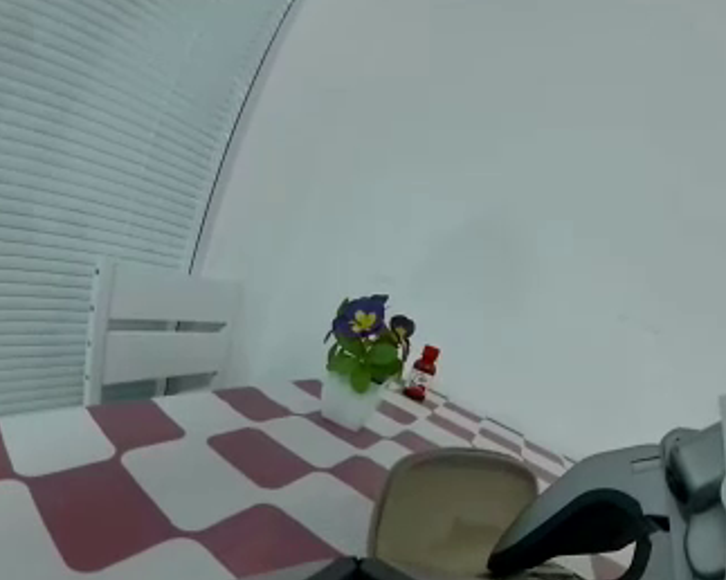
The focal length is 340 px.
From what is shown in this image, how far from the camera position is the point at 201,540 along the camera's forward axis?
5.45 inches

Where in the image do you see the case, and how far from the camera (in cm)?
(443, 506), 16.4 cm

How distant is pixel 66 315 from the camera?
52.3 centimetres

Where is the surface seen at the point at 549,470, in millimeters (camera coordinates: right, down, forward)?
(313, 277, 458)

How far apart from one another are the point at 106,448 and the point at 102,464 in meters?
0.019

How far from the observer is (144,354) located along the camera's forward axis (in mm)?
620

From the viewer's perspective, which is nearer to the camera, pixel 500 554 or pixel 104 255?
pixel 500 554

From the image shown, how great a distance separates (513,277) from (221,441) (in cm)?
63.9

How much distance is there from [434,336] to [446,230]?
23.6 centimetres

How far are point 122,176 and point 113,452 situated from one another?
578 millimetres

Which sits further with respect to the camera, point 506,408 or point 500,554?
point 506,408

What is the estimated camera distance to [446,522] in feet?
0.525

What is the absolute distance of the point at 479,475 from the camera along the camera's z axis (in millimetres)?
181

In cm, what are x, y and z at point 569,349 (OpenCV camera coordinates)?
(41.6, 9.9, 62.1)

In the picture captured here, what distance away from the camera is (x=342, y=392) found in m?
0.356

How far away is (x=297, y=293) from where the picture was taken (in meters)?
0.914

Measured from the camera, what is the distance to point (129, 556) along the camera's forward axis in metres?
0.110

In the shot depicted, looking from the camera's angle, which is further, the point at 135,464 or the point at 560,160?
the point at 560,160
